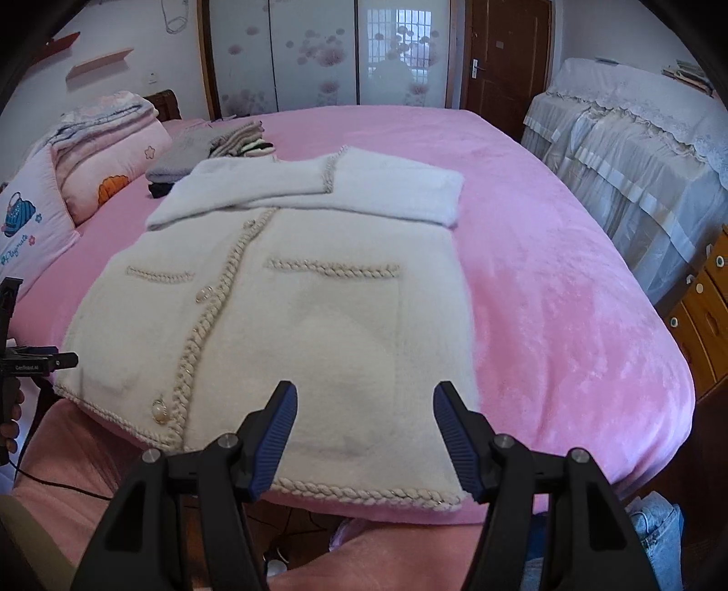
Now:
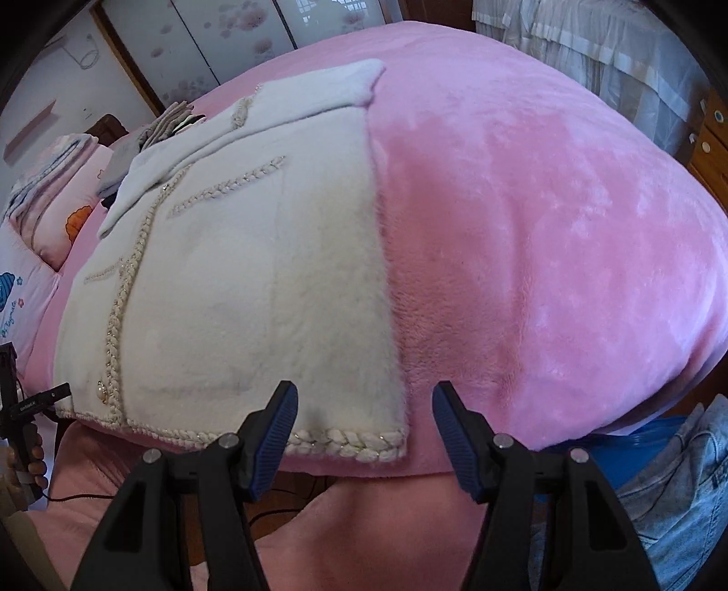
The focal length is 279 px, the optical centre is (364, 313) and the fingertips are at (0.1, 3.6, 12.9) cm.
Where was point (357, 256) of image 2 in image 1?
[462, 385]
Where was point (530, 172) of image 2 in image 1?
[565, 340]
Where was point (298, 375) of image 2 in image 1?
[407, 453]
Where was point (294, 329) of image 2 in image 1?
[411, 422]
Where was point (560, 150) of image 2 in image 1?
[585, 323]
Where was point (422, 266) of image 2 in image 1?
[495, 398]
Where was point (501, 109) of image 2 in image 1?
[554, 274]
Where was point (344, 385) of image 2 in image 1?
[437, 463]
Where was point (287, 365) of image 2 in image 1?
[400, 445]
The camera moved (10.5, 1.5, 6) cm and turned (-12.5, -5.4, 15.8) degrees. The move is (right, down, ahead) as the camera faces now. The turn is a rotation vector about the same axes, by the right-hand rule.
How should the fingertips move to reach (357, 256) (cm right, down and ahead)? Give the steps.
Same point in image 1: (462, 385)
Lens distortion: small
Corrected for the turn = (462, 385) rotated by (12.5, 5.4, -15.8) degrees = (498, 292)
Parallax in x = 498 - 357 = 141 px
Pixels from centre = 498 - 364 = 134 px
Depth = (focal length * move right - pixels from centre * move ahead) / parallax = (279 * 10.5 - 134 * 6) / 141 = (2929.5 - 804) / 141 = 2125.5 / 141 = 15.1 cm
Right of the camera = (x - centre x) * depth / focal length = (357 - 364) * 15.1 / 279 = -0.4 cm
Down from the camera = (y - centre y) * depth / focal length = (256 - 313) * 15.1 / 279 = -3.1 cm
From the fingertips = (right, down, depth) - fingertips = (-0.4, -3.1, 15.1) - (0.1, 3.6, 12.9) = (-0.5, -6.7, 2.2) cm
If I closed now, would that point be between the fingertips? no
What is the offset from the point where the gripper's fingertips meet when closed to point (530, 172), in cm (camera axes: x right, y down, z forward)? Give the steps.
Same point in image 1: (565, 340)
Lens distortion: too large to triangulate
Depth: about 13.8 cm
Right of the camera: about 10.6 cm
Down from the camera: about -9.0 cm
From the fingertips = (right, down, depth) - fingertips = (10.6, -9.0, 13.8) - (0.1, 3.6, 12.9) = (10.5, -12.6, 0.9) cm
If I closed now, would that point be between the fingertips? no
